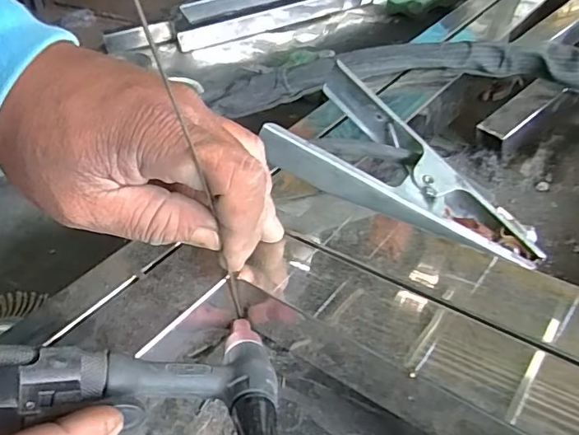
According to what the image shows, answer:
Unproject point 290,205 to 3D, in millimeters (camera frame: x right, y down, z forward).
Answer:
(1, -7, 298)

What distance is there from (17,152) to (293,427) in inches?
6.97

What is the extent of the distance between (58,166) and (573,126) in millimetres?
398

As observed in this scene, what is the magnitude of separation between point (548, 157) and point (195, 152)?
11.92 inches

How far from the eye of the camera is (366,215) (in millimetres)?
287

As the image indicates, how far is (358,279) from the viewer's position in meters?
0.25

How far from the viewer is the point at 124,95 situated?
0.20m

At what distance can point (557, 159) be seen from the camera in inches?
15.42

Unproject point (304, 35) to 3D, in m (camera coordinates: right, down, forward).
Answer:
(0.019, -0.231, 0.665)

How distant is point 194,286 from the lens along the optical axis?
10.14 inches

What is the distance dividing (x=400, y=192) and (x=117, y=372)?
0.561ft

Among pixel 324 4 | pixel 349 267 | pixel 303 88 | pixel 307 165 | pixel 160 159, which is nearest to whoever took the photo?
pixel 160 159

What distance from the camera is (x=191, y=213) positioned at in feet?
0.73

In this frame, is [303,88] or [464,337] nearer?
[464,337]

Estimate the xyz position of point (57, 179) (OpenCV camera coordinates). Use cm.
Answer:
(-8.9, -1.5, 20.1)

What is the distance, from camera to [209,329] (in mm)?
279

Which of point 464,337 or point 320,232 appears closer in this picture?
point 464,337

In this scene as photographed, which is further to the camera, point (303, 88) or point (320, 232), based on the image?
point (303, 88)

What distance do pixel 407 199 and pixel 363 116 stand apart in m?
0.08

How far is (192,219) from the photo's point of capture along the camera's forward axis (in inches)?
8.83

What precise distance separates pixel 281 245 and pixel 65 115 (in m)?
0.12

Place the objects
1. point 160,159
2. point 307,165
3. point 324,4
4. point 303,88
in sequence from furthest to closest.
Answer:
point 324,4
point 303,88
point 307,165
point 160,159

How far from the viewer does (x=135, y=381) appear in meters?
0.21
